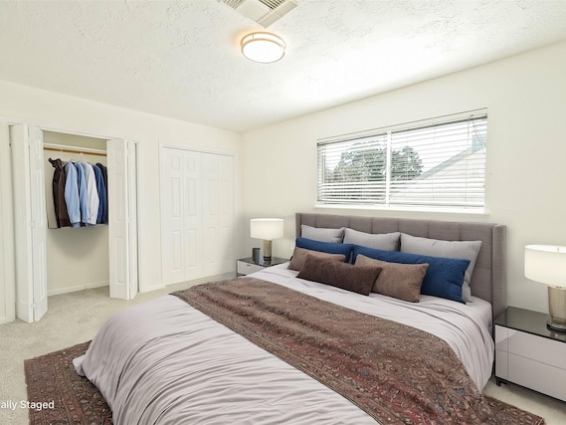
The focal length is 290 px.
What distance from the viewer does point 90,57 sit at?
238cm

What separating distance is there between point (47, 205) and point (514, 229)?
5.18m

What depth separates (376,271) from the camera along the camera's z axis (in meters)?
2.40

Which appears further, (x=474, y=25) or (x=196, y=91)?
(x=196, y=91)

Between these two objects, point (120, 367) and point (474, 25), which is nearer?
point (120, 367)

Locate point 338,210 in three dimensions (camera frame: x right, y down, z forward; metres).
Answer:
(0.68, -0.02, 3.61)

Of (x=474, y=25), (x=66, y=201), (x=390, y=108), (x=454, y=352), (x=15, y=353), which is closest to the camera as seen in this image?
(x=454, y=352)

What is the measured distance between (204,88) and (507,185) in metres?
2.93

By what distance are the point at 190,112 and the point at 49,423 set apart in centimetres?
336

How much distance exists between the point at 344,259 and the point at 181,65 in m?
2.27

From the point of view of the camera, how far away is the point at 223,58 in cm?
240

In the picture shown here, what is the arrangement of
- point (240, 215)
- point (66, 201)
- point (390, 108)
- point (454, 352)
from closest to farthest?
1. point (454, 352)
2. point (390, 108)
3. point (66, 201)
4. point (240, 215)

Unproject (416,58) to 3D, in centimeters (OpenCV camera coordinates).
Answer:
(108, -125, 239)

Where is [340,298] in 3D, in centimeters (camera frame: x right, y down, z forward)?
(45, 66, 227)

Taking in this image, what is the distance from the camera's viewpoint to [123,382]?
153 centimetres

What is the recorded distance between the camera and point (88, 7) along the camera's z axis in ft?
5.88

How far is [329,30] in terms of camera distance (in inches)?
78.9

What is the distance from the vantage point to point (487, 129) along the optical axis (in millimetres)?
2513

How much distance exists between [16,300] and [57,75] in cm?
234

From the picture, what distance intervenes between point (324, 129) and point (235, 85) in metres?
1.31

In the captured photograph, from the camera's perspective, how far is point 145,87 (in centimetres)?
300

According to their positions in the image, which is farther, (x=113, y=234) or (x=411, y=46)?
(x=113, y=234)

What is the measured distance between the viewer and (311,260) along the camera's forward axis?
274 centimetres
